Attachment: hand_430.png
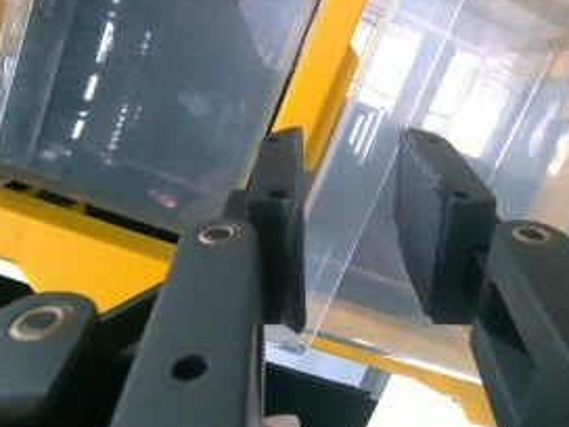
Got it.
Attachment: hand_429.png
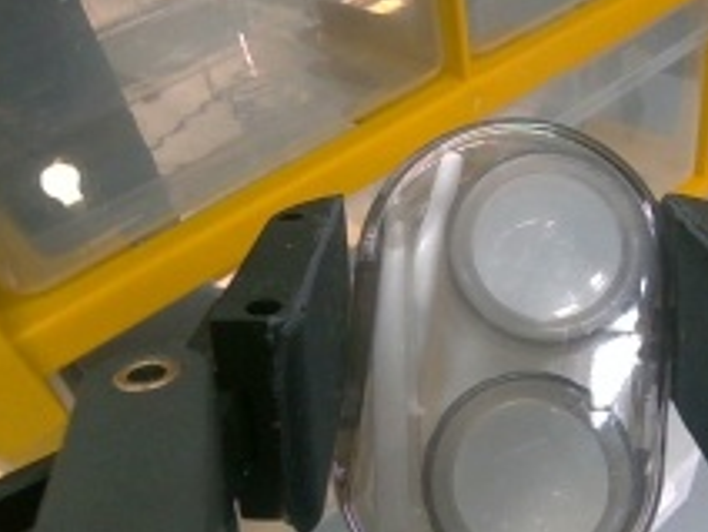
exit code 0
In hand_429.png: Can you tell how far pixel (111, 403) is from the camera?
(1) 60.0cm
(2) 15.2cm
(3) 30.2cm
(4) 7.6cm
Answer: 4
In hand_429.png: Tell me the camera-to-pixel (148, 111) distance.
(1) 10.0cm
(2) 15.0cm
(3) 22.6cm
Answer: 2
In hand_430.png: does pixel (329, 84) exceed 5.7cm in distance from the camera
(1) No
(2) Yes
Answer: 2
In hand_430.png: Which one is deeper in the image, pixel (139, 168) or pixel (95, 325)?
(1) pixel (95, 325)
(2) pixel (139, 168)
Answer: 2
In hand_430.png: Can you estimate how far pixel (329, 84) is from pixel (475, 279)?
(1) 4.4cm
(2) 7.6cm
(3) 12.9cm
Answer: 2
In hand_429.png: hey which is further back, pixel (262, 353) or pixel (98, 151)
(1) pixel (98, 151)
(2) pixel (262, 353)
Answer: 1
